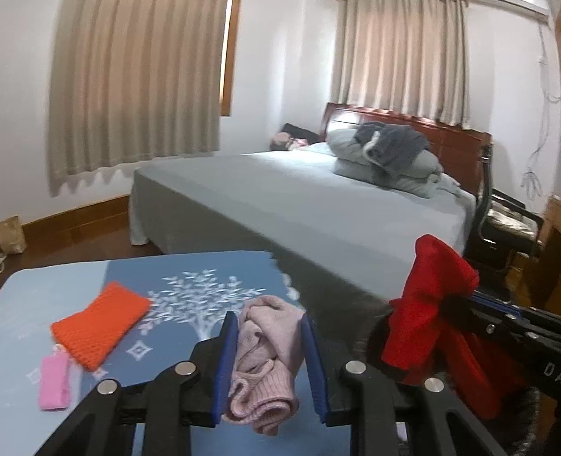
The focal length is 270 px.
Can you tell how far pixel (294, 324) is from the camera, in centimeters? Digits only.
Answer:
12.1
Is pixel (291, 23) less than 190 cm out from the lens?
Answer:
no
In the actual world, pixel (173, 153) is how far from pixel (183, 232), in centimeters? Digits only.
Answer:
121.2
Let me know the depth of pixel (173, 153). Report lengths in centimeters. Digits only.
Answer:
204.7
What's the depth to pixel (106, 334), in centimeters? Digits only.
Answer:
26.0
What is the true 3D distance from pixel (474, 171) to pixel (294, 324), in centimeters? Digits only.
Answer:
239.7
Calculate the distance from pixel (291, 23) to pixel (218, 285). Report lengths in centimeters. Digits only.
Answer:
335.2
Please determine whether pixel (218, 285) is closer to the camera than pixel (474, 171).
Answer:
yes
